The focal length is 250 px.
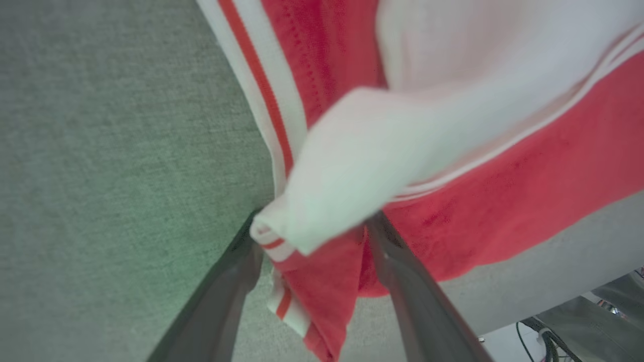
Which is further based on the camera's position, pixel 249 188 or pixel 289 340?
pixel 289 340

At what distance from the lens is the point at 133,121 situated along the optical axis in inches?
3.06

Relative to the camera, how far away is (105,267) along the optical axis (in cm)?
9.3

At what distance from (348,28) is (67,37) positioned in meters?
0.083

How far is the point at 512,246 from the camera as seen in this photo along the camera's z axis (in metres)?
0.150

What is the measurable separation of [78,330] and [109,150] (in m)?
0.089

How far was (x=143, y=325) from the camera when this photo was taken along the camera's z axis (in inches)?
4.25

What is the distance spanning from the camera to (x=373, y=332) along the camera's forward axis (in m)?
0.152

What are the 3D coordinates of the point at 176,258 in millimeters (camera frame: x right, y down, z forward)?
(-58, 34, 98)

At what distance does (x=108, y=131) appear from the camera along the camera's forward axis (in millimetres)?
77

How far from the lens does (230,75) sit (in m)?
0.079

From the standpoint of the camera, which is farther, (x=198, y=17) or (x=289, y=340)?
(x=289, y=340)

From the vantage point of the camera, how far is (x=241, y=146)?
87 millimetres

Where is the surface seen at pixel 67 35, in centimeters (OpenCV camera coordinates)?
(-7.4, -4.0, 6.7)

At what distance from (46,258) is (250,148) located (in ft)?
0.292

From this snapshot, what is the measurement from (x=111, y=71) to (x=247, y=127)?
0.141 ft

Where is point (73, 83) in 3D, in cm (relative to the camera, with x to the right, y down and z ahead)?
(-7.5, -2.8, 7.1)

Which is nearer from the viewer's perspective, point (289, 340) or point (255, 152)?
point (255, 152)

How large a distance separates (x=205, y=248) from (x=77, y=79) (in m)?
0.070

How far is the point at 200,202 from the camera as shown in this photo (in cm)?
9.1

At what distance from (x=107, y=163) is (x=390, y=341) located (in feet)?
0.602
